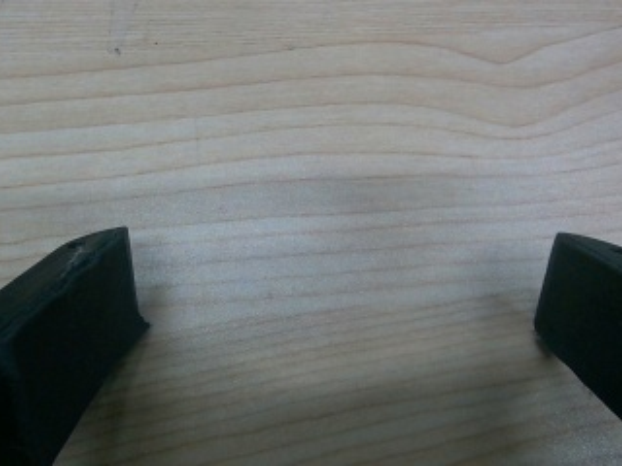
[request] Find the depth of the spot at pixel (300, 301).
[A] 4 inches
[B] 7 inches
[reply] [A] 4 inches
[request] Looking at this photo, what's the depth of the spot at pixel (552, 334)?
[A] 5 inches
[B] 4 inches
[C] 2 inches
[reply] [B] 4 inches
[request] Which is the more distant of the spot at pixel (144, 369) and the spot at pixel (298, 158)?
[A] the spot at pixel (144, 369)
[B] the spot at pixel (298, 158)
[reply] [B] the spot at pixel (298, 158)
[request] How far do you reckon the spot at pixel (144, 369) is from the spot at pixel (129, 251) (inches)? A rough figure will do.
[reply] 1 inch.
